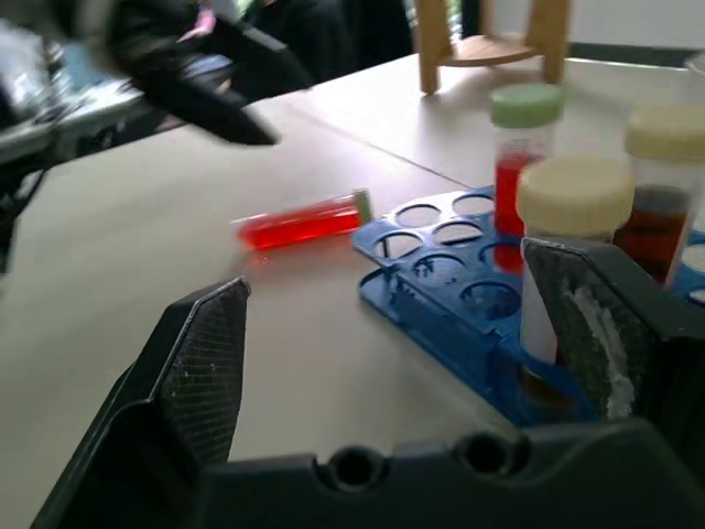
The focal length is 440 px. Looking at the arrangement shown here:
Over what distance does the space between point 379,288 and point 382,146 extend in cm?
27.8

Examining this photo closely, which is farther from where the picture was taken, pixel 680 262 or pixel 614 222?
pixel 680 262

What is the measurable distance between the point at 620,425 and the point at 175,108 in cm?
22.8

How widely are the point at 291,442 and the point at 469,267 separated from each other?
0.122 m

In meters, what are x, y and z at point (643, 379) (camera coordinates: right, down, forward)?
(0.043, 0.017, 0.062)

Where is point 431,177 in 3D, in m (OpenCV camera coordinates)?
(0.083, -0.085, 0.429)

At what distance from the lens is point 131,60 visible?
0.211 m

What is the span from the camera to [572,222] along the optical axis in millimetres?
133

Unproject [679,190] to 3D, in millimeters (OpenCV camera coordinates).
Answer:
(119, -26, 153)

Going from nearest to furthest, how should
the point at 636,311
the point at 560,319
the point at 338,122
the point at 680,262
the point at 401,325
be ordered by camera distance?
the point at 636,311
the point at 560,319
the point at 680,262
the point at 401,325
the point at 338,122

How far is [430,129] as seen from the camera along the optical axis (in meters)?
0.547

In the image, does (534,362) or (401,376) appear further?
(401,376)

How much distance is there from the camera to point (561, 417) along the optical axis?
0.170 m

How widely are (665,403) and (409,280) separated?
0.159m

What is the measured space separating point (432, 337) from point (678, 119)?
143 mm

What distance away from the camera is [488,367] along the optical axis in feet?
0.618

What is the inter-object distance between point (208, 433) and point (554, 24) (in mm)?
639

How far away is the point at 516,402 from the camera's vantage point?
0.190 m

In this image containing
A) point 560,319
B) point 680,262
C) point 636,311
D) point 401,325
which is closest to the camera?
point 636,311

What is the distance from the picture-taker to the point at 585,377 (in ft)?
0.256

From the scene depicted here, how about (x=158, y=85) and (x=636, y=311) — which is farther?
(x=158, y=85)

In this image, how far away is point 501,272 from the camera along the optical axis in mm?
215

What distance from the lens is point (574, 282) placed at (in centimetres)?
8.0
